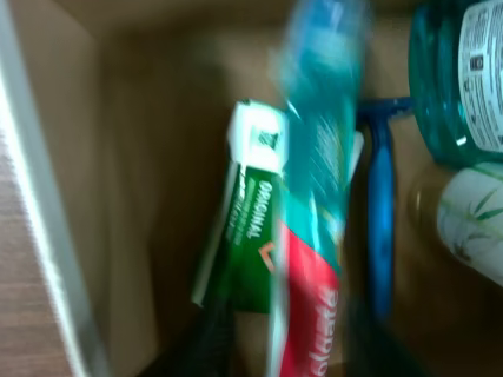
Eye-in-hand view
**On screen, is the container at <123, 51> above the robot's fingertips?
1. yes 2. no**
1

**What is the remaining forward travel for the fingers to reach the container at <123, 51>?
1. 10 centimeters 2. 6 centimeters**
1

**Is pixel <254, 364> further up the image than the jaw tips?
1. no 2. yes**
1

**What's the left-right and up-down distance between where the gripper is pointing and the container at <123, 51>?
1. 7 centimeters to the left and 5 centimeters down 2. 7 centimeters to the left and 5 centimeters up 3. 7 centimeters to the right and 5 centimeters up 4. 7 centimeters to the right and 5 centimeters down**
2

